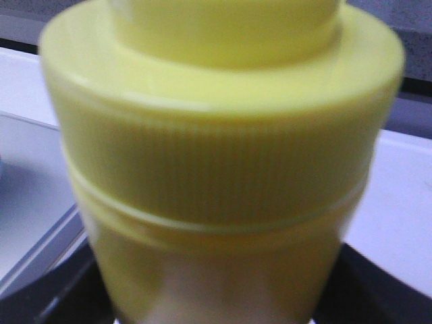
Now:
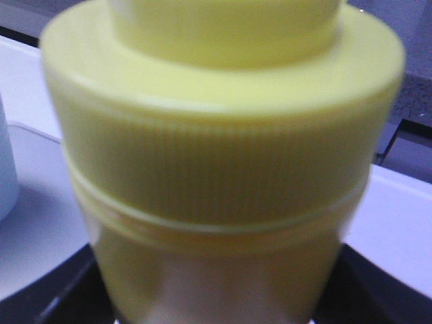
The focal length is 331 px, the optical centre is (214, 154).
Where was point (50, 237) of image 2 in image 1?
[37, 204]
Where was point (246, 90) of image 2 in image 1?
moved
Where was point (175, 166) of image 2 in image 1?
moved
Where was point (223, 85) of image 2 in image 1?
moved
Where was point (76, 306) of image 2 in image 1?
on the gripper
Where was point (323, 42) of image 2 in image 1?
moved
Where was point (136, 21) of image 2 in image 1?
moved
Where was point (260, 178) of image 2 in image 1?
moved
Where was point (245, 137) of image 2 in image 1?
moved
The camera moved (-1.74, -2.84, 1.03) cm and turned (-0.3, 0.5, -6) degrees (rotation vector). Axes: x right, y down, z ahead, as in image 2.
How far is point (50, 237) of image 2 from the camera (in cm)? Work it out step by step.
Same point in image 1: (37, 204)
Lens distortion: small
With the camera's turn undone = (37, 204) rotated by (0.3, -0.5, 6) degrees = (29, 183)
Shift in y = 183 - 237 = -54 px
Pixels from centre = 183 - 154 = 29 px
Depth = (focal length * move down - pixels from centre * move ahead) / shift = (331 * (-2.84) - 29 * 1.03) / (-54) = (-940.04 - 29.87) / (-54) = -969.91 / (-54) = 18.0 cm
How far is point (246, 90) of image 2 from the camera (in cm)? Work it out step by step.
Same point in image 1: it moved, so can't triangulate
Depth ≈ 4.0 cm
